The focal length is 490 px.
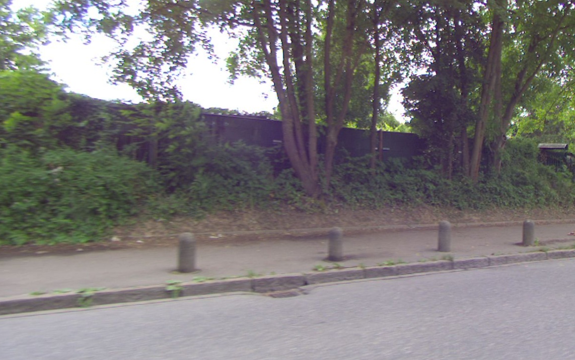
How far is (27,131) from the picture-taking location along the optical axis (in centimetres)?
1059

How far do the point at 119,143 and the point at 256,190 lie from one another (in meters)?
3.35

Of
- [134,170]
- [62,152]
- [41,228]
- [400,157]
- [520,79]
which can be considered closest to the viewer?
[41,228]

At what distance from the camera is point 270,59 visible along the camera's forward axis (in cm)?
1252

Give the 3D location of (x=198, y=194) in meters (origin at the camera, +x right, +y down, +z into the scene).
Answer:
(-1.98, 0.32, 11.48)

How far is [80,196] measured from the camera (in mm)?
9964

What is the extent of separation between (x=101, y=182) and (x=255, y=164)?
3.86 meters

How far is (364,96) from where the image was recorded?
566 inches

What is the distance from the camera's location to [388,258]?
8.14m

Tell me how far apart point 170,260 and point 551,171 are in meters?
16.8

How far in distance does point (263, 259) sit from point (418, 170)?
8104 millimetres

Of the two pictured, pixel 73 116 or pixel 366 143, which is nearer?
pixel 73 116

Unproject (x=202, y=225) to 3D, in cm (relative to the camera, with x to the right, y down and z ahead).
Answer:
(-178, 94, 1084)

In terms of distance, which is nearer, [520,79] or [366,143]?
[366,143]

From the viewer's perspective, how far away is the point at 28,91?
10519mm

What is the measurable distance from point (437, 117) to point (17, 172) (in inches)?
453

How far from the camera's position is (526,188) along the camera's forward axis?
16449mm

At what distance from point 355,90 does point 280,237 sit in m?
6.07

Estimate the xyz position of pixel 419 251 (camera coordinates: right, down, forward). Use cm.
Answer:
(249, 128, 895)

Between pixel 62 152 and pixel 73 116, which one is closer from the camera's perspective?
pixel 62 152

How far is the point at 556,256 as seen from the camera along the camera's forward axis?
929 centimetres

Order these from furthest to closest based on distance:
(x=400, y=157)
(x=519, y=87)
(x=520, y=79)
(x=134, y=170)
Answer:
1. (x=520, y=79)
2. (x=519, y=87)
3. (x=400, y=157)
4. (x=134, y=170)

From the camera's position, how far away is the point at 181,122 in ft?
39.9
